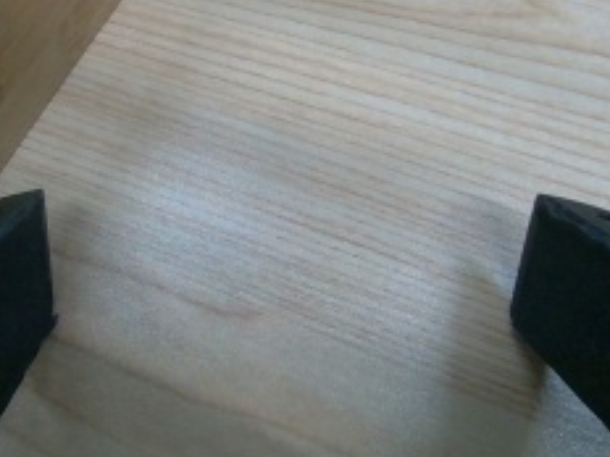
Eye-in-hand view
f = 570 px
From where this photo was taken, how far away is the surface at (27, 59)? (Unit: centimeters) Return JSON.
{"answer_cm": 10.2}

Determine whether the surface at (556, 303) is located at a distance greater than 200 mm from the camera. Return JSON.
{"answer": false}

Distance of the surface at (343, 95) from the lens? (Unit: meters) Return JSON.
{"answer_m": 0.123}

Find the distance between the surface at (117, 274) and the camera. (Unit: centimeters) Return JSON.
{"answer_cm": 10.1}

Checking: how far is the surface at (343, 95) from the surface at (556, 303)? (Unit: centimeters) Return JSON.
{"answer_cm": 6.0}

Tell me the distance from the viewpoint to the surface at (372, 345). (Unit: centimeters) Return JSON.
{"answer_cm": 10.1}

